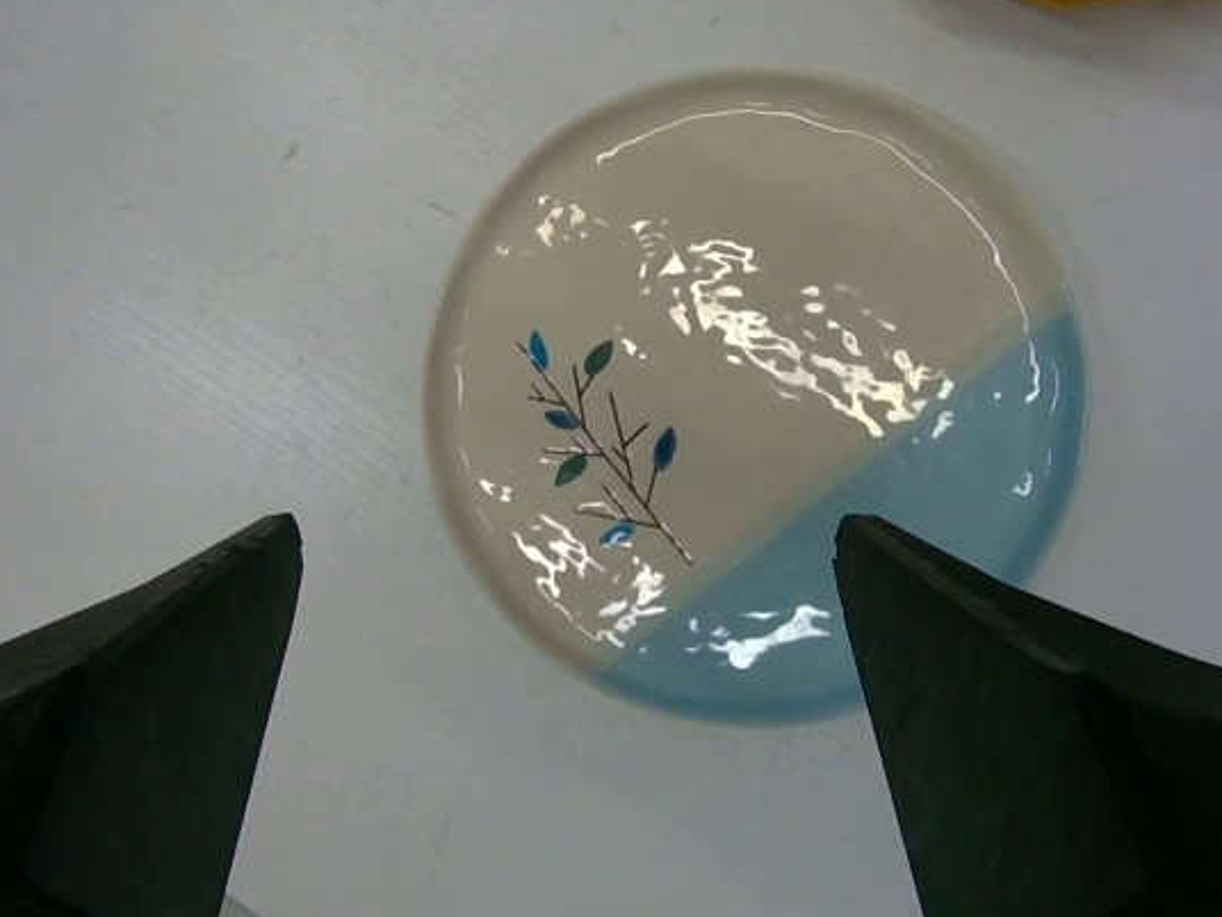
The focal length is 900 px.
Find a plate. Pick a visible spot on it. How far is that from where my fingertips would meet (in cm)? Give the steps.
Where the fingertips would meet: at (562, 539), depth ~ 14.9 cm
Plate: at (758, 311), depth ~ 29.9 cm
Forward = object depth - fingertip depth = 29.9 - 14.9 = 15.0 cm
Right of the fingertips ~ 6.3 cm
Down from the fingertips ~ -5.2 cm
Total distance = sqrt(forward**2 + right**2 + down**2) = sqrt(15.0**2 + 6.3**2 + (-5.2)**2) = 17.1 cm
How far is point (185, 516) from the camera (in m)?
0.340
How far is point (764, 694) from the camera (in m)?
0.288
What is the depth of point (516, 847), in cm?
31.9
